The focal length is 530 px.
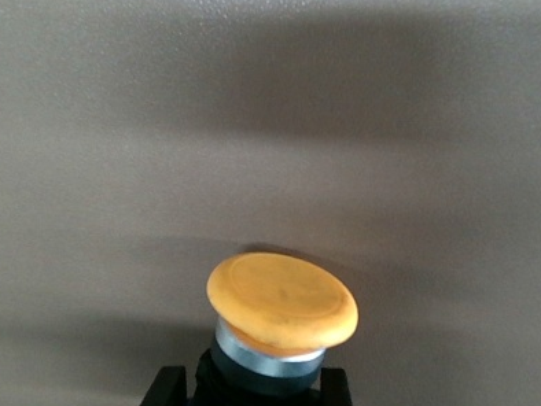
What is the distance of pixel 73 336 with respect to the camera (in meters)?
0.172

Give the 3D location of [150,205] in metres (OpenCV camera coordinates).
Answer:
(-0.035, 0.001, 0.155)

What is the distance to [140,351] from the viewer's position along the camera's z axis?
17.1 cm

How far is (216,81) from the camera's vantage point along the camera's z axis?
142 millimetres

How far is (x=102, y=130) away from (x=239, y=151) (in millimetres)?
39

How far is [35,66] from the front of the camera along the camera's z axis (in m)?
0.147

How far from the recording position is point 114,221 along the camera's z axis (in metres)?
0.158

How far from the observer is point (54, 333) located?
17.3 centimetres

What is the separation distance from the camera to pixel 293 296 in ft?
0.437

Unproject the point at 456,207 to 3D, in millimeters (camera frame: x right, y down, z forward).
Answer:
(51, 1, 143)

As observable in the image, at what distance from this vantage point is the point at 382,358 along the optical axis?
160mm

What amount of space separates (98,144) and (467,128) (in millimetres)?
101

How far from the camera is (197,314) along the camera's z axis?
0.164 m

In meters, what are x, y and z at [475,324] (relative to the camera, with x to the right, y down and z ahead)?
(0.060, 0.036, 0.152)

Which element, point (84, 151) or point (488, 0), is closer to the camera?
point (488, 0)

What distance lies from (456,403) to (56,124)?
14.5 centimetres

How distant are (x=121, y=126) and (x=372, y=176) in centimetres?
7.1

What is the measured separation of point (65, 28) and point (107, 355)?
101 mm

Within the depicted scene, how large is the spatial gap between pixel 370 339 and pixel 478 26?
0.092 meters

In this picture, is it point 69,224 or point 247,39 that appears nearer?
point 247,39
